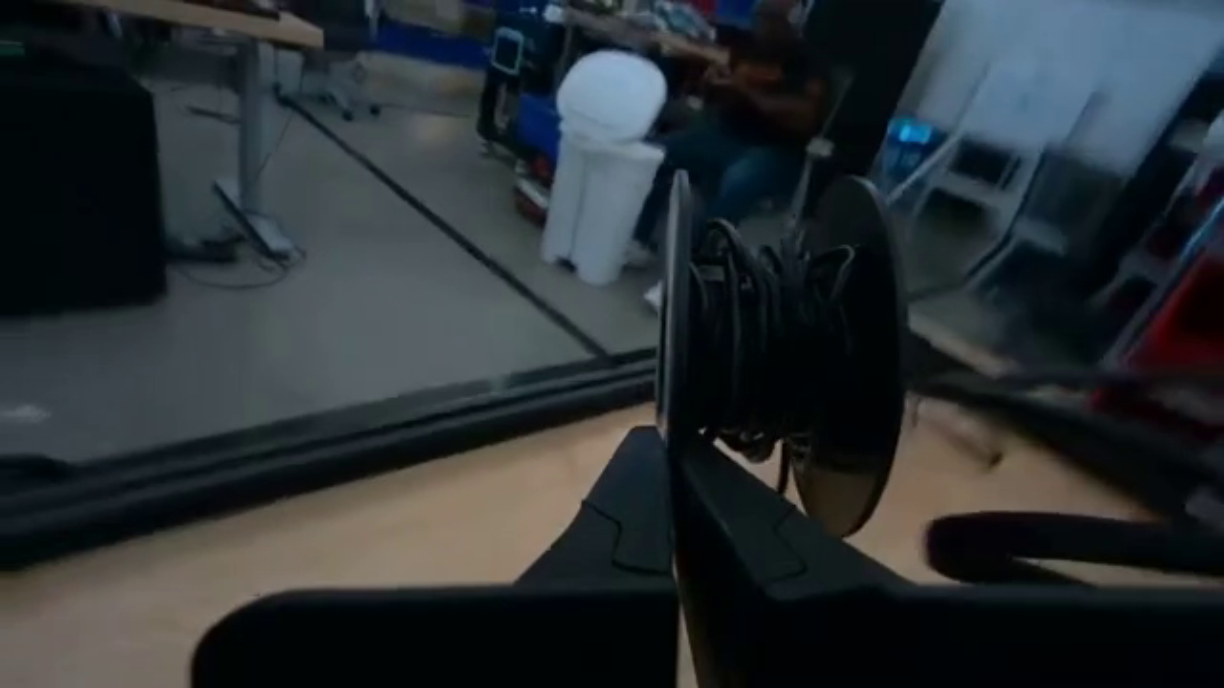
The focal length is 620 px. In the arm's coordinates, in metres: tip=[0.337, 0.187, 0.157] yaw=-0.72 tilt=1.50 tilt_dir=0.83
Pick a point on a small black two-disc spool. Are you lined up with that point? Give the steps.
Small black two-disc spool: pixel (771, 341)
Where the gripper would land if lowered vertically: (673, 456)
Error right in the picture: about 0.012 m
Error up in the picture: about 0.012 m
Picture right, in the arm's axes = (cos(yaw), sin(yaw)) = (cos(-0.72), sin(-0.72)) = (0.752, -0.659)
Picture up, in the arm's axes = (-sin(yaw), cos(yaw)) = (0.659, 0.752)
Move = error right * picture right + error up * picture up = 0.012 * (0.752, -0.659) + 0.012 * (0.659, 0.752) = (0.017, 0.001) m
New position = tip + move = (0.337, 0.187) + (0.017, 0.001) = (0.354, 0.188) m
Distance to move = sqrt(0.017^2 + 0.001^2) = 0.017 m
Lined up (within 0.02 m)? 0.017 < 0.02, so yes
